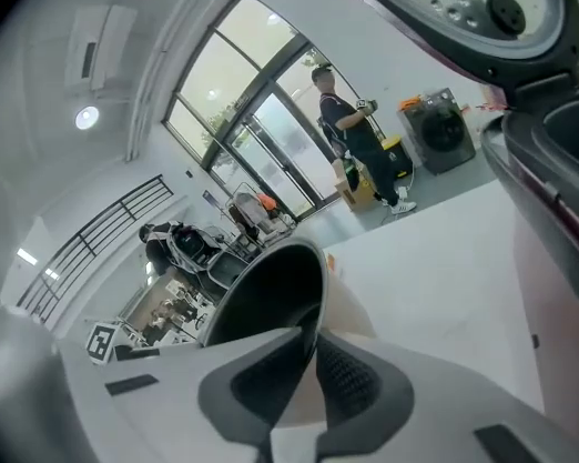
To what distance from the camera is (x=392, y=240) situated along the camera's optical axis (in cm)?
33.9

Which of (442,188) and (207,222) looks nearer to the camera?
(442,188)

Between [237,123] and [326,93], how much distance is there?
2497 millimetres

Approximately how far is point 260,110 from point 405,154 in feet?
8.654

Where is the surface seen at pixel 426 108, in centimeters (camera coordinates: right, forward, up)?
(134.4, 119.5, 133.2)

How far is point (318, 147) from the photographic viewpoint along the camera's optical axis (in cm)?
291.0

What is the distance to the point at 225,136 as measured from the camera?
337.5 centimetres

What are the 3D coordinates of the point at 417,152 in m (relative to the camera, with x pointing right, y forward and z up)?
(1.721, 1.834, 1.148)

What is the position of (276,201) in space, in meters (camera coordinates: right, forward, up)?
(-0.303, 3.932, 0.700)

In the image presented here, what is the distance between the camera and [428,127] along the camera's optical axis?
1.285 metres

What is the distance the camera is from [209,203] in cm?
431.1

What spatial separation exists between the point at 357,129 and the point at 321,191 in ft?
6.974

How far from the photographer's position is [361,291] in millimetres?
297

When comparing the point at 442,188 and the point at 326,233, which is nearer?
the point at 442,188

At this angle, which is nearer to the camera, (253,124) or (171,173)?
(253,124)

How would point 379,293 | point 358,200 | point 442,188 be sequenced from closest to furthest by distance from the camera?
point 379,293
point 442,188
point 358,200

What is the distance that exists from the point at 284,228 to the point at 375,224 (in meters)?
2.317

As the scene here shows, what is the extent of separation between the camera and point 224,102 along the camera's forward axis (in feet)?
9.720

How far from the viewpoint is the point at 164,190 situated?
171.48 inches

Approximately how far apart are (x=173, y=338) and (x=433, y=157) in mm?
4168

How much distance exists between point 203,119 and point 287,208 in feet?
9.285

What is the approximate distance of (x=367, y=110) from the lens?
1.191 meters

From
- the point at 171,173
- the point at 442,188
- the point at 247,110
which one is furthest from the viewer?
the point at 171,173
